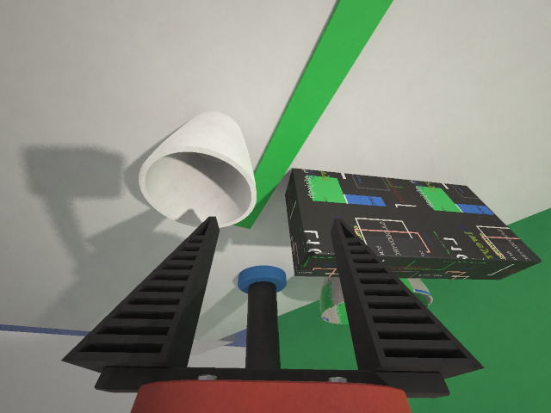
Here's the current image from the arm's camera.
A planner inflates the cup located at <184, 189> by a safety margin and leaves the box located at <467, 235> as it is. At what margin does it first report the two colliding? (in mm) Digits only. 41
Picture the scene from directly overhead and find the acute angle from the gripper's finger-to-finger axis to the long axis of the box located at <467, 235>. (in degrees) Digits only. 9
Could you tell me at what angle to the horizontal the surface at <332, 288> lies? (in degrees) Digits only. 78
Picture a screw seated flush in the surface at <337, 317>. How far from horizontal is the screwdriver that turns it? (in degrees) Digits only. 4
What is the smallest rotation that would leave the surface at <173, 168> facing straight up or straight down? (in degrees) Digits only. 80
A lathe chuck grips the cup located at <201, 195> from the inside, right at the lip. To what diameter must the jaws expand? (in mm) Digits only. 63
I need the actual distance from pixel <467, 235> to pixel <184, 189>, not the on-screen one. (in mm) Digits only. 241
